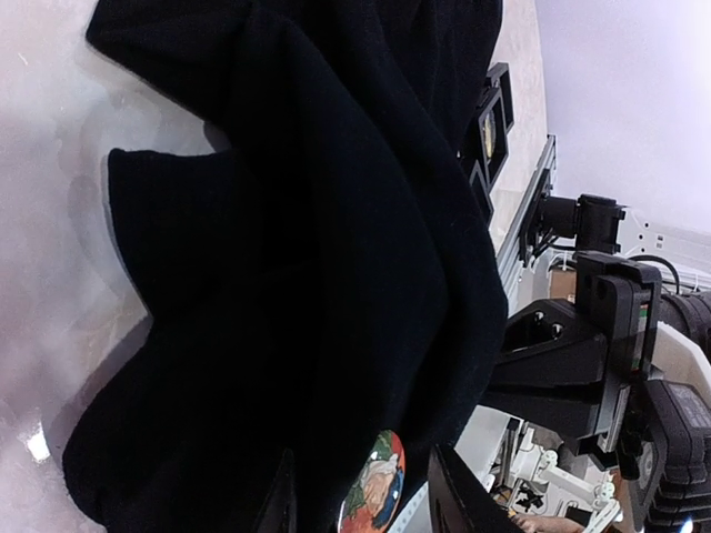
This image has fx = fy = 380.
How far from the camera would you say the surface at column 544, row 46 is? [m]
0.543 metres or so.

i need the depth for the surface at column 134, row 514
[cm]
Around 8.5 centimetres.

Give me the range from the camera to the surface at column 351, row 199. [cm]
9.2 centimetres, roughly.

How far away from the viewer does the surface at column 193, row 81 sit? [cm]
10.1 centimetres or so.

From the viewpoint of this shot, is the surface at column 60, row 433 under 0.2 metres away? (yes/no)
yes

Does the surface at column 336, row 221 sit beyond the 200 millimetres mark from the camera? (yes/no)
no

